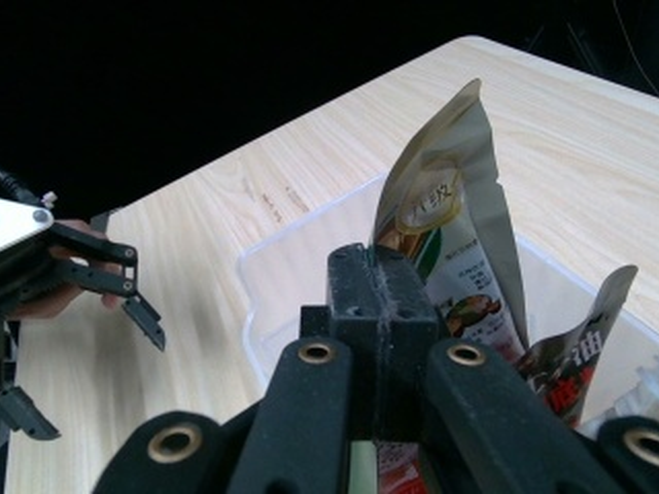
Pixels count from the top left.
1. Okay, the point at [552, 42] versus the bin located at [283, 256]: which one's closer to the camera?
The bin located at [283, 256]
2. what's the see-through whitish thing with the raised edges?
a plastic bin
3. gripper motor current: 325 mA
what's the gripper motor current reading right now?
325 mA
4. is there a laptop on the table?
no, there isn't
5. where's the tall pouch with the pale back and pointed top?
it's standing up in the clear plastic bin.
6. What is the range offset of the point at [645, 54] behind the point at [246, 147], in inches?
26.1 inches
